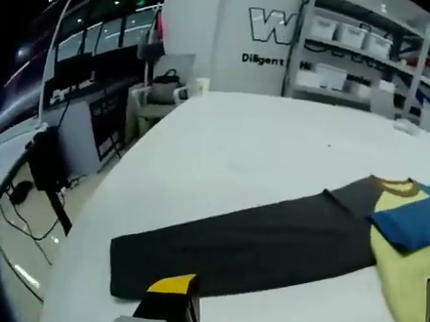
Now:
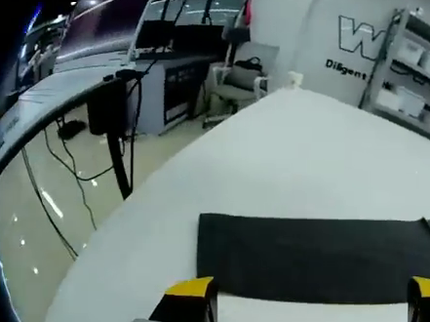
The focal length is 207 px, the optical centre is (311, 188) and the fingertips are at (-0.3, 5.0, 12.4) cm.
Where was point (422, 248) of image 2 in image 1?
[329, 220]
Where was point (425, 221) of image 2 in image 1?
[328, 192]
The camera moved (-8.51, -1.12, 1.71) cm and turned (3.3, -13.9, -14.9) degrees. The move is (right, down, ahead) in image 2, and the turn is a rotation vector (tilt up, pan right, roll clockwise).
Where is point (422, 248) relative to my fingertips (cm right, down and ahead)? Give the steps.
Same point in image 1: (329, 220)
Lens distortion: too large to triangulate
Depth ≈ 25.8 cm
Right of the camera ≈ 16.0 cm
Down from the camera ≈ 8.5 cm
From the fingertips = (right, down, depth) - fingertips = (16.0, 8.5, 25.8) - (-0.3, 5.0, 12.4) = (16.3, 3.5, 13.4) cm
Would the fingertips close on that exact spot? no
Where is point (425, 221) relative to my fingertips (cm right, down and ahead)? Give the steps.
Same point in image 1: (328, 192)
Lens distortion: too large to triangulate
Depth ≈ 30.5 cm
Right of the camera ≈ 19.1 cm
Down from the camera ≈ 5.3 cm
From the fingertips = (right, down, depth) - fingertips = (19.1, 5.3, 30.5) - (-0.3, 5.0, 12.4) = (19.4, 0.3, 18.1) cm
Would the fingertips close on that exact spot? no
